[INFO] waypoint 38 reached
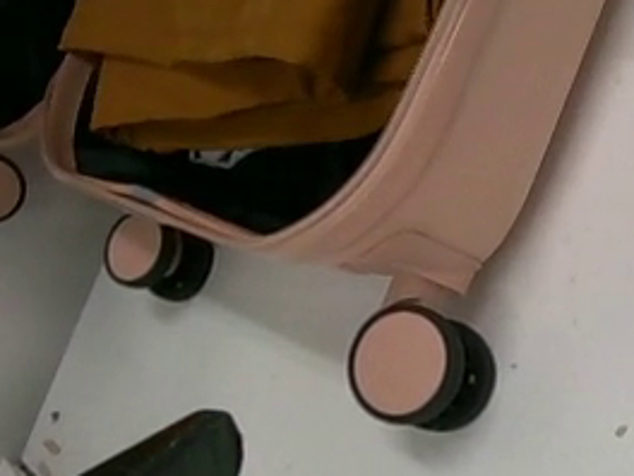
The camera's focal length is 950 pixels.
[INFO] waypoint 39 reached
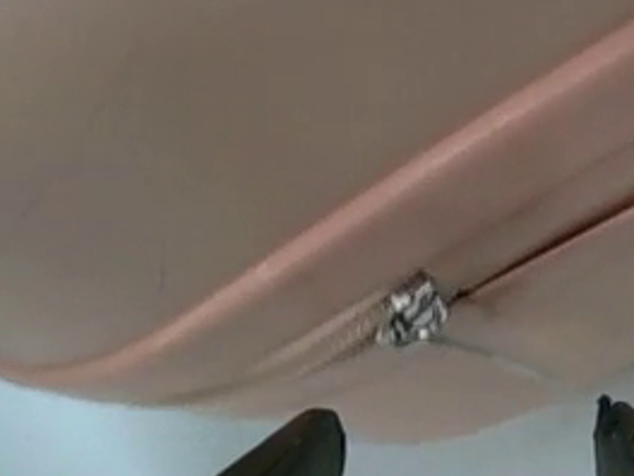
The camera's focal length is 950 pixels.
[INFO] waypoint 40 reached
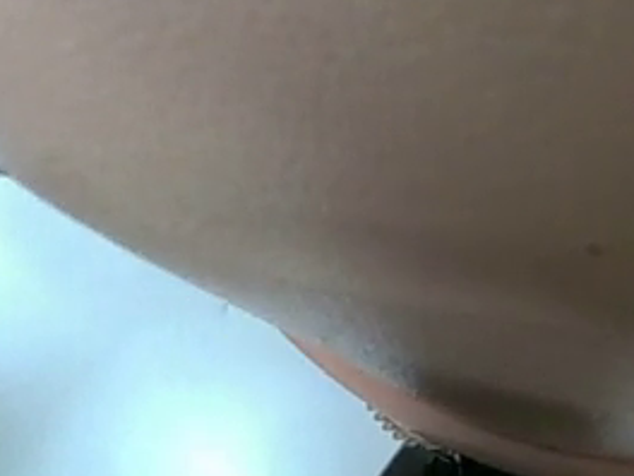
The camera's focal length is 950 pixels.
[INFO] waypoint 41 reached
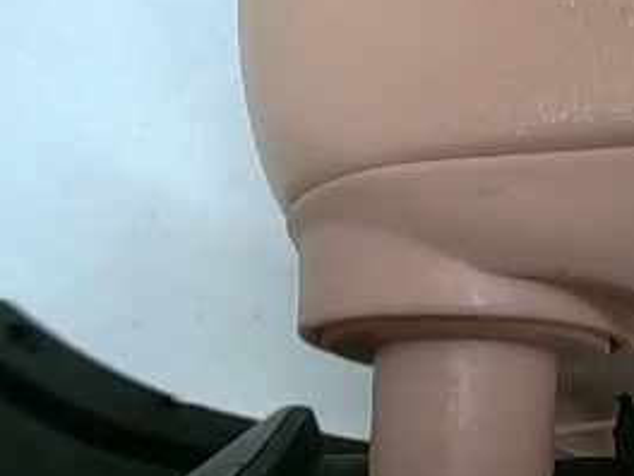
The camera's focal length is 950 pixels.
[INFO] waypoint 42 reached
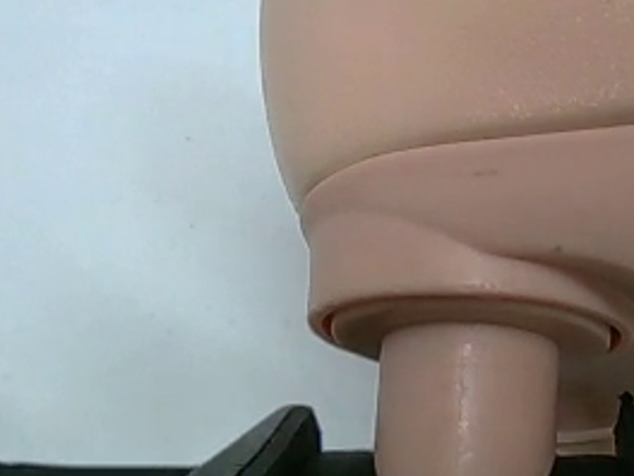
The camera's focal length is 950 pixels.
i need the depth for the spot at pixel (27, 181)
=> Depth: 48.2 cm.
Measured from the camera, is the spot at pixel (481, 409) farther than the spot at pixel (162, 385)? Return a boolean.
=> false
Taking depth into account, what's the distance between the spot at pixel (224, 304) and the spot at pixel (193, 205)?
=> approx 5.0 cm
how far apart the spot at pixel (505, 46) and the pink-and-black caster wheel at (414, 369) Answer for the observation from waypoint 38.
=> ~14.2 cm
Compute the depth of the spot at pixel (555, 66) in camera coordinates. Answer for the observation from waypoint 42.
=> I'd estimate 10.4 cm.
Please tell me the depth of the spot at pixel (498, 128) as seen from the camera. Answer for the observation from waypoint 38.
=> It's roughly 40.1 cm from the lens.
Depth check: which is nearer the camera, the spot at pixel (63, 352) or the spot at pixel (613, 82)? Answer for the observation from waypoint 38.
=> I'd say the spot at pixel (613, 82).
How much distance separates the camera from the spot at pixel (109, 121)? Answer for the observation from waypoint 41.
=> 43.4 cm, roughly.
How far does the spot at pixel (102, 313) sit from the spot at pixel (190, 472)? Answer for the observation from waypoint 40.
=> Estimated: 7.4 cm.
